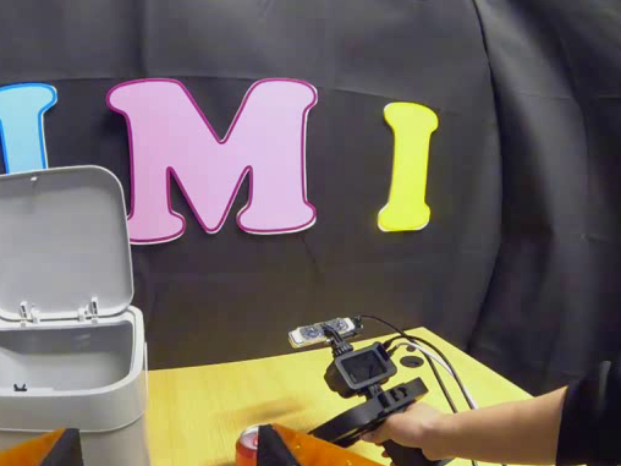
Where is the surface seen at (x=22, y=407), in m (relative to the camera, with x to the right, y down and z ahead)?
(-0.207, 0.155, 0.208)

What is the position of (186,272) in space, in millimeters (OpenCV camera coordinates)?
(-221, 80, 671)

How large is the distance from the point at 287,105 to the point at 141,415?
1.931ft

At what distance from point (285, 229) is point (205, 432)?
432mm

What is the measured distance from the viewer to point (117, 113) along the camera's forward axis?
0.545m

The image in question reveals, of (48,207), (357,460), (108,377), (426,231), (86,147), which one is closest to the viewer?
(357,460)

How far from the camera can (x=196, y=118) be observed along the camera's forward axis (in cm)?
60.1

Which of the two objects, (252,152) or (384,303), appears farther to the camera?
(384,303)

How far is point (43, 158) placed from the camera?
0.500 m

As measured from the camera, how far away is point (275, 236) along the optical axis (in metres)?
0.724

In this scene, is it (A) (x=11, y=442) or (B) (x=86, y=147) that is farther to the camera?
(B) (x=86, y=147)

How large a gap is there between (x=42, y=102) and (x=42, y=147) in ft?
0.283

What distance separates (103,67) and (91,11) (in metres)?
0.124

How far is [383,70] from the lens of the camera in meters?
0.732

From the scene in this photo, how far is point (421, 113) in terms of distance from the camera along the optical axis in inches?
31.41

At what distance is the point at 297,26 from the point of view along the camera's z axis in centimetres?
63.7

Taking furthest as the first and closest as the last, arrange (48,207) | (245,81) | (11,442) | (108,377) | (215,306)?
(215,306), (245,81), (108,377), (48,207), (11,442)

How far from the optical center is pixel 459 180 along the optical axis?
89.5cm

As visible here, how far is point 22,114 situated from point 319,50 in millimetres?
535

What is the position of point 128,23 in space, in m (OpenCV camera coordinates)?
(-0.260, -0.403, 0.511)

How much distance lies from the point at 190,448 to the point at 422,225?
693mm

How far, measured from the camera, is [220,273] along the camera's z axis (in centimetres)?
70.1

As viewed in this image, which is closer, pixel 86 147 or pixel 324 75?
pixel 86 147
